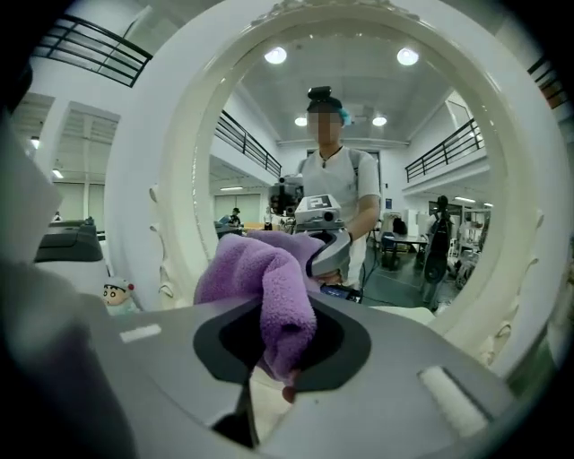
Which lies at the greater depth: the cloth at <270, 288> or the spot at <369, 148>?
the spot at <369, 148>

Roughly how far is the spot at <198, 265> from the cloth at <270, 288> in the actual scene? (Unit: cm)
13.7 cm

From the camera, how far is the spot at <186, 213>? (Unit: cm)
16.6 cm

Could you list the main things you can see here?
I can see a purple cloth, a gripper, a round mirror with a pale frame, a person reflected in it, black railings and ceiling lights.

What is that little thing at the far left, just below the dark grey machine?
It is a small cartoon-like figure with a round face.

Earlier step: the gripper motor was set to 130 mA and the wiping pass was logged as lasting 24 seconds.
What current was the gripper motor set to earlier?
130 mA

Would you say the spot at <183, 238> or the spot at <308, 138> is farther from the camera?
the spot at <308, 138>

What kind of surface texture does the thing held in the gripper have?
Soft and fuzzy

